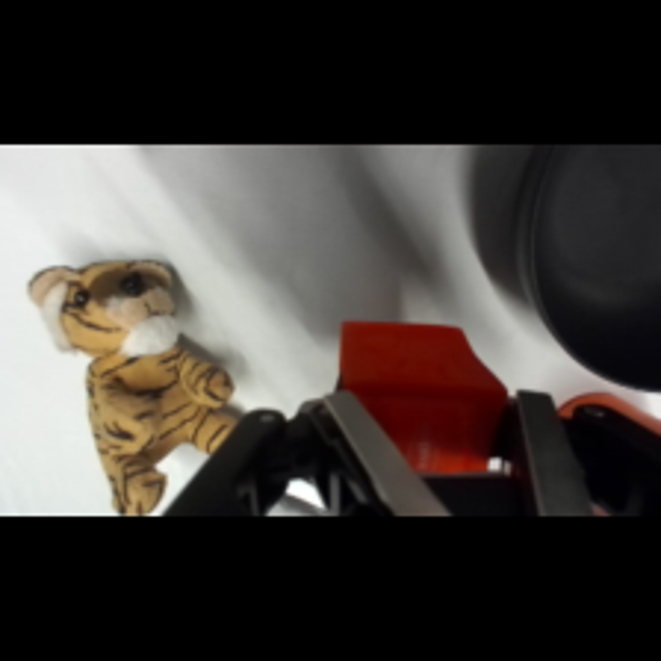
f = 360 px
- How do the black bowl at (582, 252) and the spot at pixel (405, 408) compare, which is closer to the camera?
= spot at pixel (405, 408)
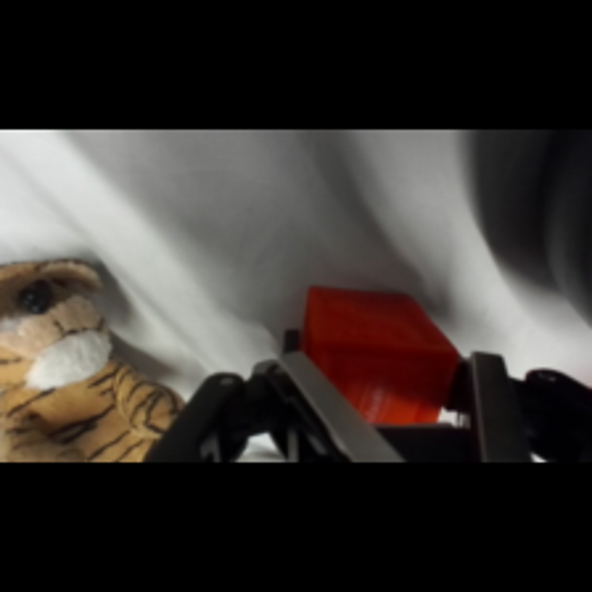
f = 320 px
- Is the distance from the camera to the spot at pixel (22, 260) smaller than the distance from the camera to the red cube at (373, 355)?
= No
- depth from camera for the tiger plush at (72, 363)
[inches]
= 5.0
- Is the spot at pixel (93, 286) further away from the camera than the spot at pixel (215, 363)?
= No
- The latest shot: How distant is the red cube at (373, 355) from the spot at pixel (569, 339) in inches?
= 5.4
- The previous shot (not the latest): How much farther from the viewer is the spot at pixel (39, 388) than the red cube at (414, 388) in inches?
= 5.2
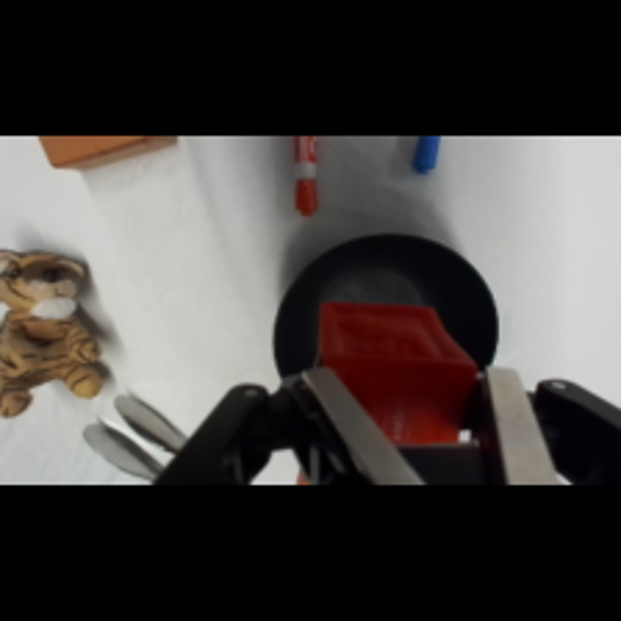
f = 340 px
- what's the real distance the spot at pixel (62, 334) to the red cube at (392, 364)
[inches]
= 12.4
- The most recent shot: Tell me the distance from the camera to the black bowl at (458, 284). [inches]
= 10.7
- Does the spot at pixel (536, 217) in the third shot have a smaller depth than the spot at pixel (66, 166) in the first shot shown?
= No
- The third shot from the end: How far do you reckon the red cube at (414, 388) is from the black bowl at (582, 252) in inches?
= 6.6
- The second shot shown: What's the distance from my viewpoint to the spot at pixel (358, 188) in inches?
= 5.7
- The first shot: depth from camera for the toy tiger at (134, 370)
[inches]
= 7.9
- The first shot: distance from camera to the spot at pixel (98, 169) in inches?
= 7.9
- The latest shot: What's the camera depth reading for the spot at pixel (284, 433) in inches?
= 4.2
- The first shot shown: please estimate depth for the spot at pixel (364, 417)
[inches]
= 3.9
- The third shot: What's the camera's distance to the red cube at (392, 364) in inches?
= 4.6
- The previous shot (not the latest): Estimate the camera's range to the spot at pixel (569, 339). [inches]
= 7.0
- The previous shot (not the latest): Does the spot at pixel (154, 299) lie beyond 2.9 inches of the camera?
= Yes
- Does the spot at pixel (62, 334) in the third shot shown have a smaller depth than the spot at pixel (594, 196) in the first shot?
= No
